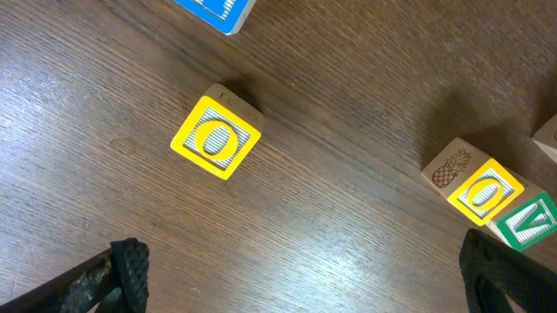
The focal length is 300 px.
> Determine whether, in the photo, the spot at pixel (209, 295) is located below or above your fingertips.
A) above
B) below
B) below
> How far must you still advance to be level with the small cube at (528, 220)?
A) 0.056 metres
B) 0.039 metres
A) 0.056 metres
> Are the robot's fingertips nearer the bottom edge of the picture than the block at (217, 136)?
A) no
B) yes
B) yes
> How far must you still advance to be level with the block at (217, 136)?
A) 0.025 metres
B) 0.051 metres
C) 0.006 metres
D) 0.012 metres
B) 0.051 metres
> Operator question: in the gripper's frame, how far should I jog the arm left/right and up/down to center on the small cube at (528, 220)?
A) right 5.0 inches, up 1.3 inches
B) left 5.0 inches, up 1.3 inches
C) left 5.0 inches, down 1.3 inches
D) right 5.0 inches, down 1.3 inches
D) right 5.0 inches, down 1.3 inches
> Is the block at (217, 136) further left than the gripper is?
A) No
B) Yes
B) Yes
